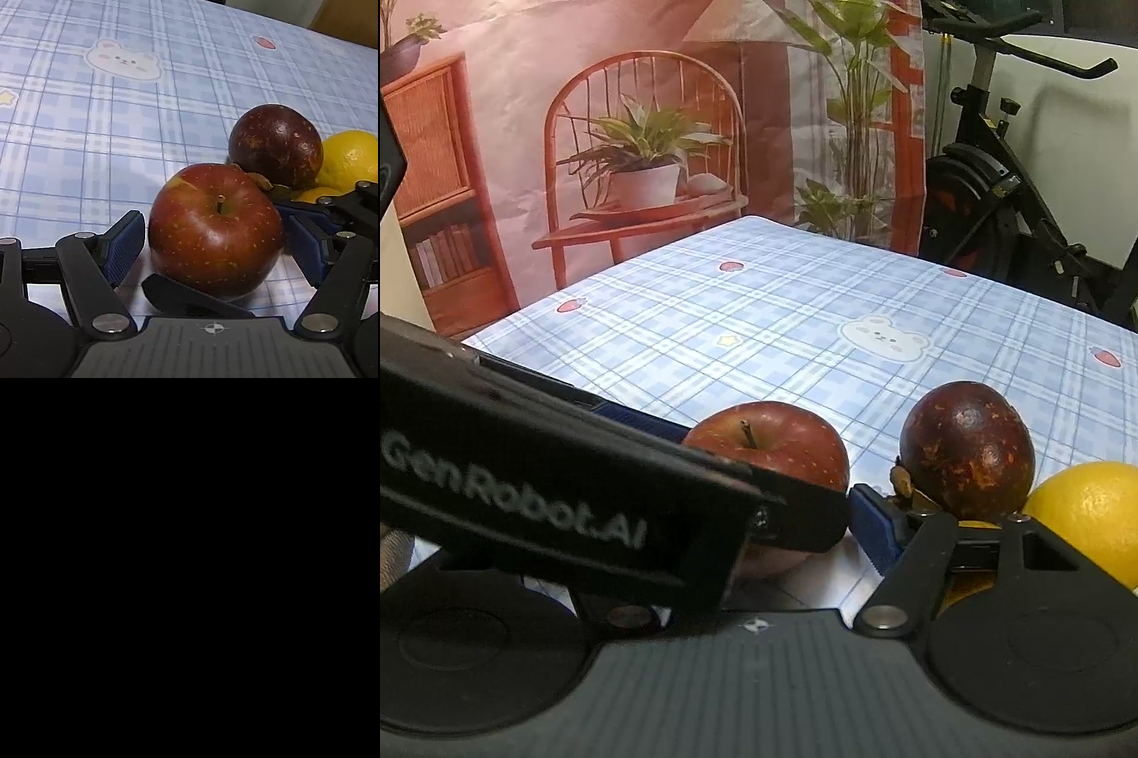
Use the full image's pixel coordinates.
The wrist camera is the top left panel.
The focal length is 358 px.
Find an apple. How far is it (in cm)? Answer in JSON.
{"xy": [217, 232], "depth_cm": 12.1}
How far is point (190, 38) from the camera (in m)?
0.36
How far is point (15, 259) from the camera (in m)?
0.08
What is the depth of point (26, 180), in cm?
18.0
